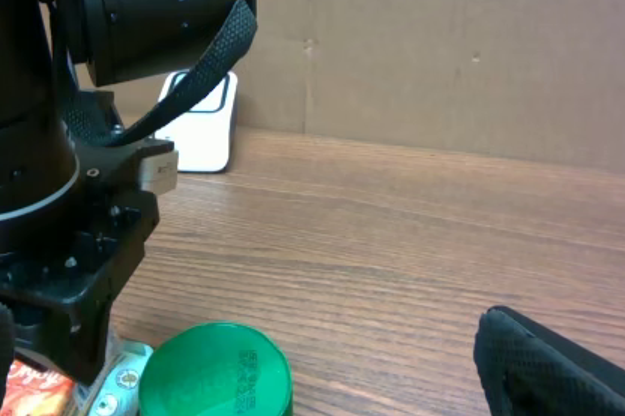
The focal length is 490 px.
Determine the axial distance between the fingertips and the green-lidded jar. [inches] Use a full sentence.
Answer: Looking down the gripper's axis, the fingertips are behind the green-lidded jar by 3.0 inches.
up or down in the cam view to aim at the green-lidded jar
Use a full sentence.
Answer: Going by the hand-eye camera, the hand must shift toward the green-lidded jar down.
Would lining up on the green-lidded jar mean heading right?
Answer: no
